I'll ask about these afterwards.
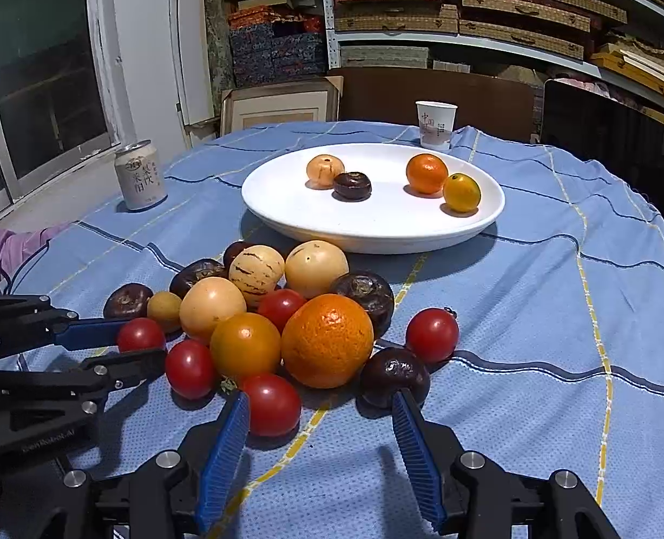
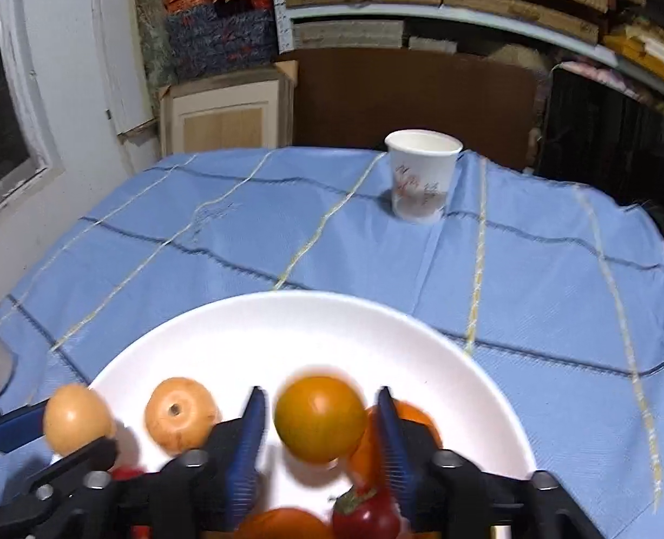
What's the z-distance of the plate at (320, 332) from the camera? About 7.8 in from the camera.
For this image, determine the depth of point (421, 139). About 12.4 in from the camera.
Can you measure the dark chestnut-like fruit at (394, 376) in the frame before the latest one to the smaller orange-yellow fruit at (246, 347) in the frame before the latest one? ~2.8 in
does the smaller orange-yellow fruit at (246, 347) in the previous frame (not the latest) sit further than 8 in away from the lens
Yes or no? No
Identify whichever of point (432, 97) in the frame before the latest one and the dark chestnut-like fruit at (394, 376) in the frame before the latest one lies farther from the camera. Point (432, 97) in the frame before the latest one is farther.
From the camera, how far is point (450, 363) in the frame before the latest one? The camera is 6.6 in from point (450, 363) in the frame before the latest one.
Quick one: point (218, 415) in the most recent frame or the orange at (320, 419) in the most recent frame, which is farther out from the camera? Point (218, 415) in the most recent frame.
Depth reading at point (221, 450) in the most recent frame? It's about 3.0 in away.
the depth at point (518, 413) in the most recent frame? Point (518, 413) in the most recent frame sits about 6.7 in away.
